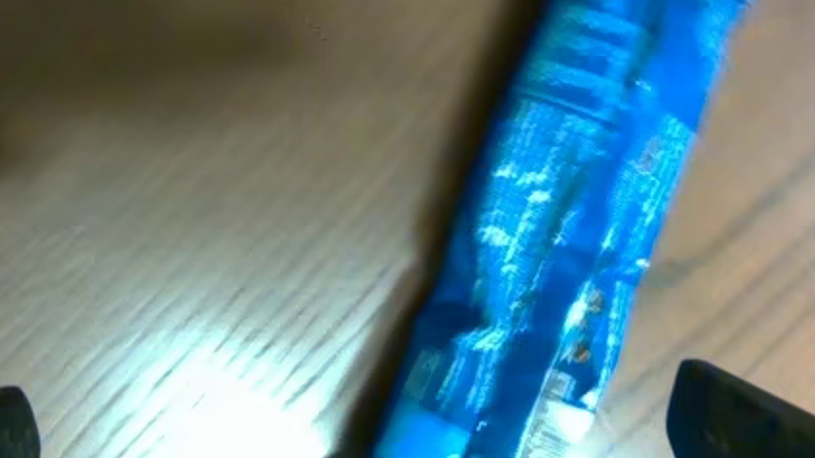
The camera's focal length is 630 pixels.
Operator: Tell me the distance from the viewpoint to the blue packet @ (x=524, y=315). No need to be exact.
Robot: 16 centimetres
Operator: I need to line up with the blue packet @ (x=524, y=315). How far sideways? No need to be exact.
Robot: Right by 5 centimetres
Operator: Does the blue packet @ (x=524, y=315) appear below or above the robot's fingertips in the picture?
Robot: Above
